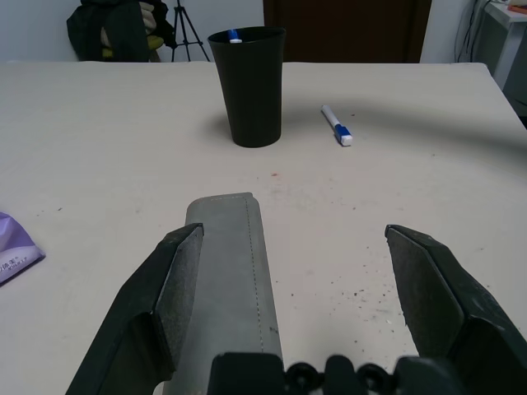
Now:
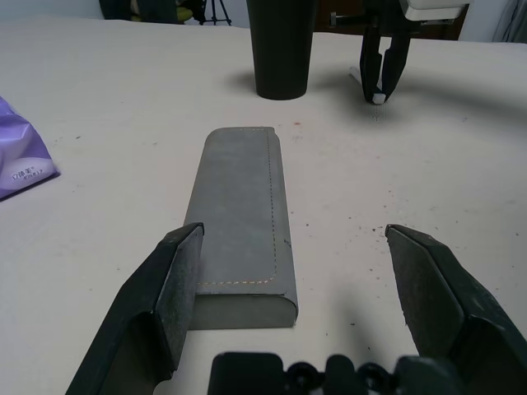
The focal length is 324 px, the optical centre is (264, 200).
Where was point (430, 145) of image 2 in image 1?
[403, 188]
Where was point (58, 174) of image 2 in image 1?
[43, 256]
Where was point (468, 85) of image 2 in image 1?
[434, 113]
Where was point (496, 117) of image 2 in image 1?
[462, 149]
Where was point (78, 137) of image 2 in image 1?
[60, 210]
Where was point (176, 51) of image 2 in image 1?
[150, 95]
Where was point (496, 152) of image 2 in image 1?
[465, 191]
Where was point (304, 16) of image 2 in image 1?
[271, 70]
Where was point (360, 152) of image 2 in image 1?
[337, 203]
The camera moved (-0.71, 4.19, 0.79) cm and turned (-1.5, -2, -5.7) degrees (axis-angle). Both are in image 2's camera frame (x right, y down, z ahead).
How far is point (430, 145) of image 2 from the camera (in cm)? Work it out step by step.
Same point in image 1: (403, 188)
Lens distortion: small
Without the rotation = (403, 188) rotated by (1.5, 2, 5.7) degrees = (418, 194)
Disparity in y = 194 - 145 = 49 px
Pixels from centre = 194 - 200 = -6 px
Depth = (focal length * move down - pixels from centre * move ahead) / disparity = (324 * 4.19 - (-6) * 0.79) / 49 = (1357.56 - (-4.74)) / 49 = 1362.3 / 49 = 27.8 cm
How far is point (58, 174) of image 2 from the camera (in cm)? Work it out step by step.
Same point in image 1: (43, 256)
Lens distortion: small
Without the rotation = (43, 256) rotated by (1.5, 2, 5.7) degrees = (56, 225)
Disparity in y = 225 - 174 = 51 px
Pixels from centre = 225 - 200 = 25 px
Depth = (focal length * move down - pixels from centre * move ahead) / disparity = (324 * 4.19 - 25 * 0.79) / 51 = (1357.56 - 19.75) / 51 = 1337.81 / 51 = 26.2 cm
